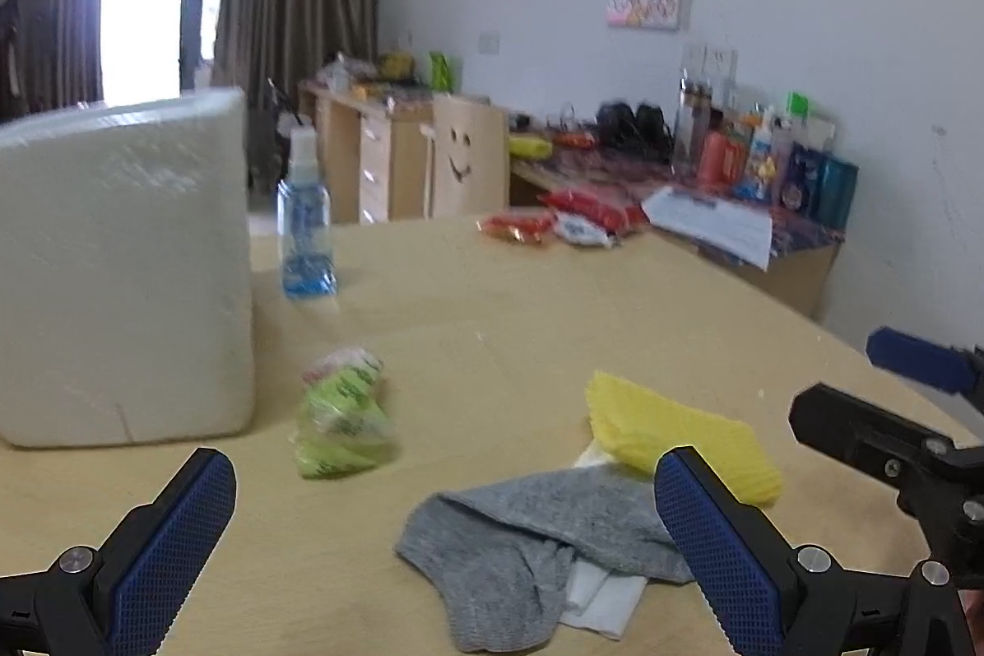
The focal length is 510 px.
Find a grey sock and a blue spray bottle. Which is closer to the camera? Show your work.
Grey sock: at (522, 546), depth ~ 18.1 cm
Blue spray bottle: at (304, 225), depth ~ 36.4 cm
Comparison: 18.1 < 36.4
Closer: grey sock
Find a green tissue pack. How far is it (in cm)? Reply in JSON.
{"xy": [345, 414], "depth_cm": 22.2}
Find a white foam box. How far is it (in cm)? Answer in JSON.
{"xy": [95, 274], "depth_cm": 18.0}
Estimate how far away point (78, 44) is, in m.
2.40
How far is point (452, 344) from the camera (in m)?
0.34
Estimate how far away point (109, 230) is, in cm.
17.5
